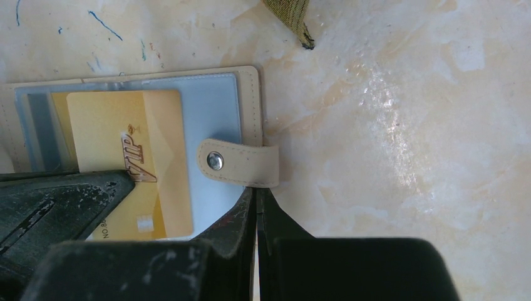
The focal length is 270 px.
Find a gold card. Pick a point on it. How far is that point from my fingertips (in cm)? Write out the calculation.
Where the fingertips would meet: at (258, 189), depth: about 14.9 cm
Gold card: at (128, 133), depth: about 14.9 cm
Ahead = object depth - fingertip depth = 14.9 - 14.9 = 0.0 cm
Right of the fingertips: about -7.2 cm
Down from the fingertips: about -3.1 cm
Total distance = sqrt(ahead^2 + right^2 + down^2) = sqrt(0.0^2 + (-7.2)^2 + (-3.1)^2) = 7.8 cm
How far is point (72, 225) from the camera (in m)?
0.137
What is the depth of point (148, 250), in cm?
3.3
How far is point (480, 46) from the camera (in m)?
0.122
